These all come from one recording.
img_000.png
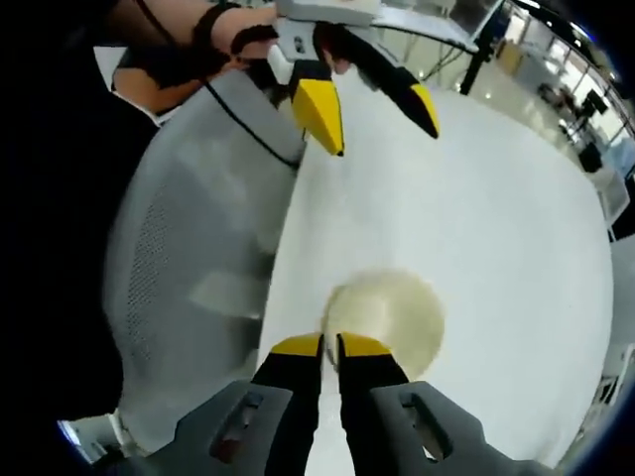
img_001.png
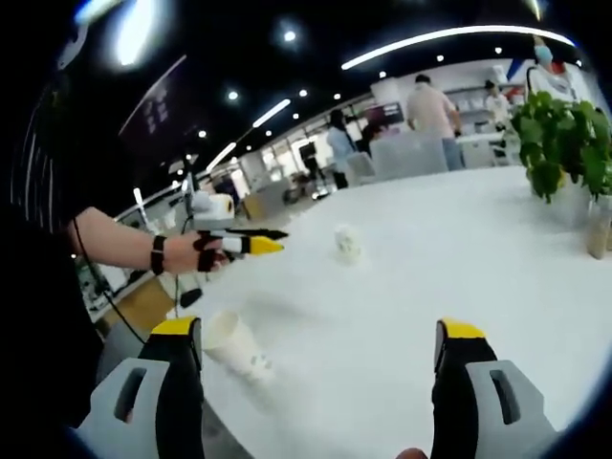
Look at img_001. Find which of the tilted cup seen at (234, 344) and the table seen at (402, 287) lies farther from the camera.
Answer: the table
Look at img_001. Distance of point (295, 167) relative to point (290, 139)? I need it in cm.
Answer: 82.8 centimetres
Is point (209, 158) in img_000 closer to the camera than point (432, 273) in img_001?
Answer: yes
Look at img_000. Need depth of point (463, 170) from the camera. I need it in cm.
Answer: 28.1 centimetres
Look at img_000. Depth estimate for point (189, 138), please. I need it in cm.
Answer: 16.1 centimetres
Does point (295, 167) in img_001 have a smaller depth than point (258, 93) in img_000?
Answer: no
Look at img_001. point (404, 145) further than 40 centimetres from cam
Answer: yes
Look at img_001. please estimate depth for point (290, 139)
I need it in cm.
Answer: 506.7 centimetres
